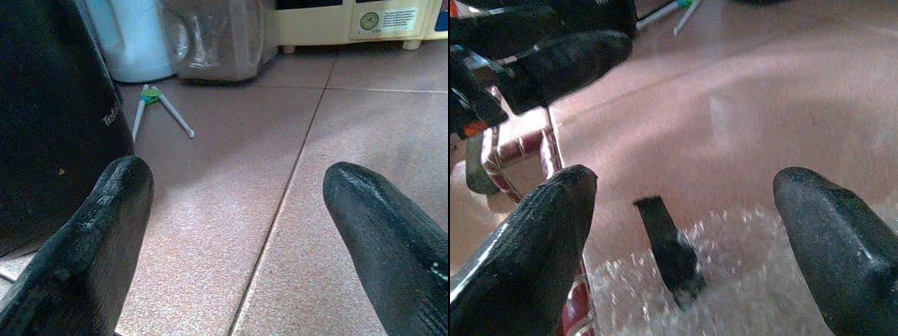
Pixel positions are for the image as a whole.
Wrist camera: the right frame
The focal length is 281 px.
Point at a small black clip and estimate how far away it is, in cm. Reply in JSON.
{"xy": [668, 248], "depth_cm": 12.8}
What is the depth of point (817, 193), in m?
0.076
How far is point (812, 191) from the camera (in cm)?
7.8
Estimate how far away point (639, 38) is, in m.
0.364
